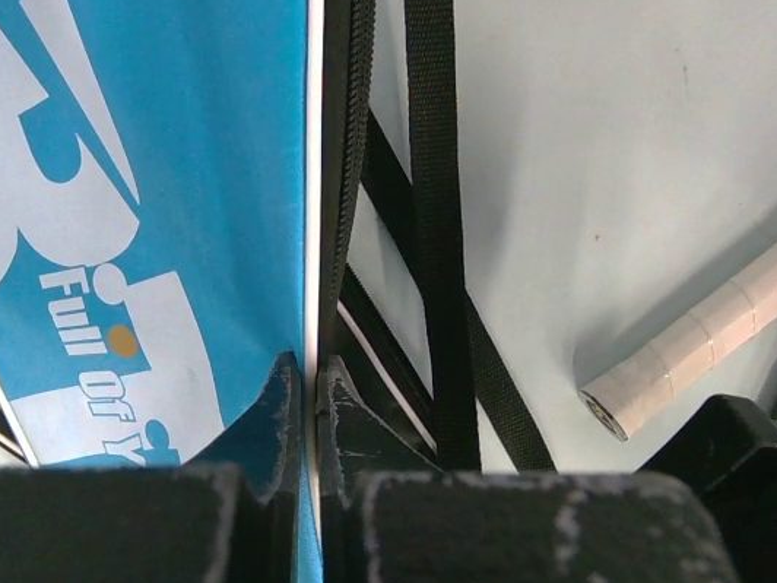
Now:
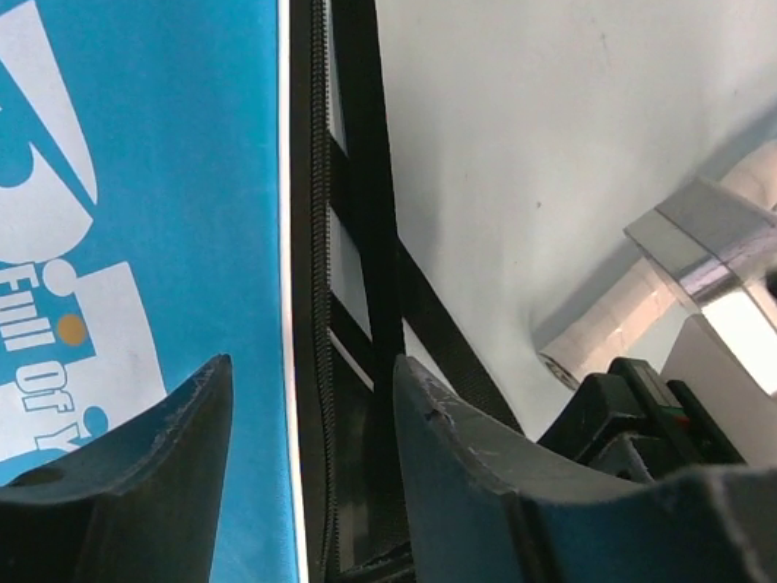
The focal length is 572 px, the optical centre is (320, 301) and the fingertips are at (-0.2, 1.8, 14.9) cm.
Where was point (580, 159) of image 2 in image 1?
[646, 195]
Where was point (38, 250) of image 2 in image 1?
[89, 253]
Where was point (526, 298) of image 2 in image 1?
[572, 335]
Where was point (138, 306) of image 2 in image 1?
[190, 320]
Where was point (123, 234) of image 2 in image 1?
[169, 239]
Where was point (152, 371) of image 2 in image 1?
[209, 392]
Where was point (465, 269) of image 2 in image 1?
[515, 300]
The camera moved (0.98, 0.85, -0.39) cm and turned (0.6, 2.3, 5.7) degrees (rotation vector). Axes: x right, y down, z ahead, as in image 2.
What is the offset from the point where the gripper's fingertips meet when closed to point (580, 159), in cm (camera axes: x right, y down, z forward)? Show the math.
Same point in image 1: (646, 195)
Lens distortion: small
With the camera's turn undone = (646, 195) rotated by (-0.6, -2.3, -5.7) degrees = (604, 173)
Parallax in x = 604 - 580 = 24 px
Pixels from centre = 604 - 320 = 284 px
Depth = (focal length × move right - pixels from centre × move ahead) / parallax = (572 × 0.98 - 284 × (-0.39)) / 24 = (560.56 - (-110.76)) / 24 = 671.32 / 24 = 28.0 cm
Right of the camera = (x - centre x) × depth / focal length = (580 - 320) × 28.0 / 572 = 12.7 cm
Down from the camera = (y - centre y) × depth / focal length = (159 - 301) × 28.0 / 572 = -7.0 cm
From the fingertips = (right, down, depth) - fingertips = (12.7, -7.0, 28.0) - (-0.2, 1.8, 14.9) = (12.9, -8.8, 13.1) cm
If I closed now, would that point be between the fingertips? no
